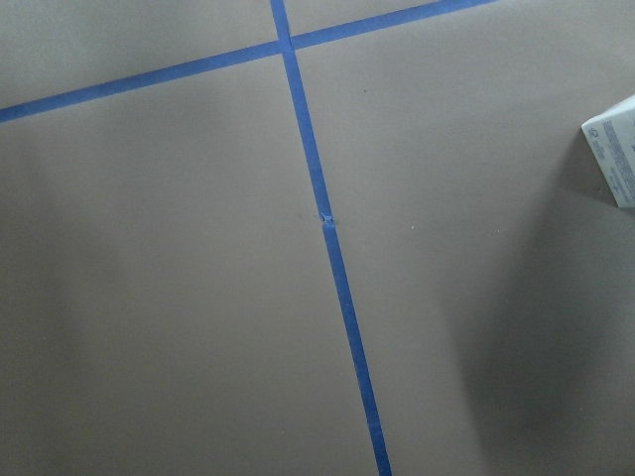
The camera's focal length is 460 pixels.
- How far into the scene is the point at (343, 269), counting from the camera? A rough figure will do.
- ~0.36 m
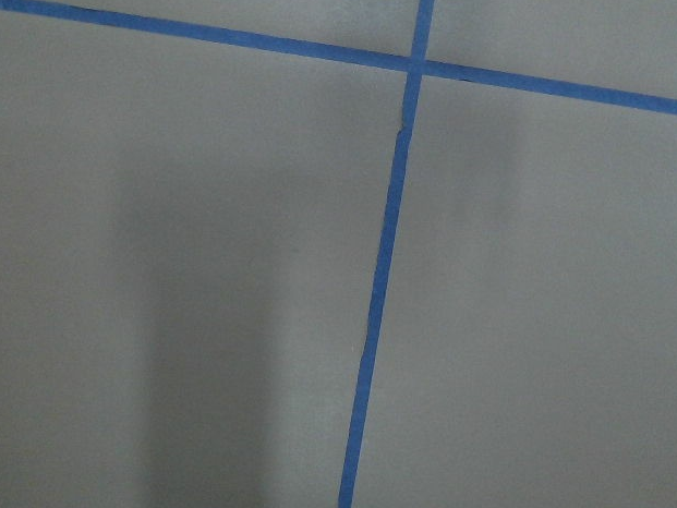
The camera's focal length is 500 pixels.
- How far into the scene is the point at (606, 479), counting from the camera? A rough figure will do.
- ~0.36 m
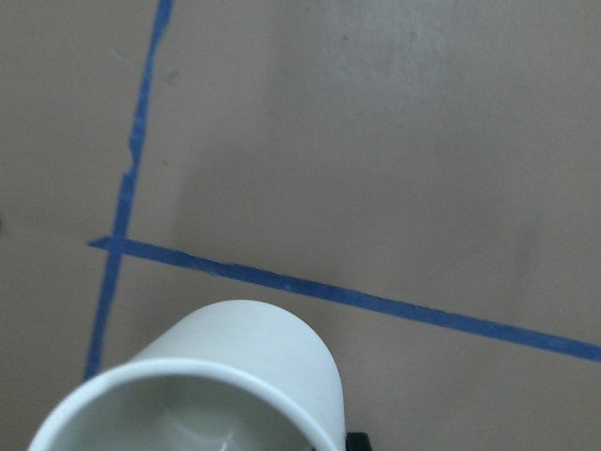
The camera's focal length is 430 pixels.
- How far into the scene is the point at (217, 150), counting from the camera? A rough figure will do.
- ~0.27 m
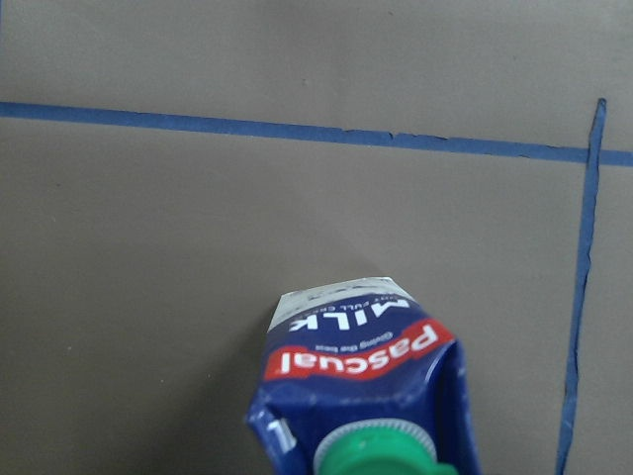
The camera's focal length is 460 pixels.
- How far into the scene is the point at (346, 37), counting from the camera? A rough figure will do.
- ~0.30 m
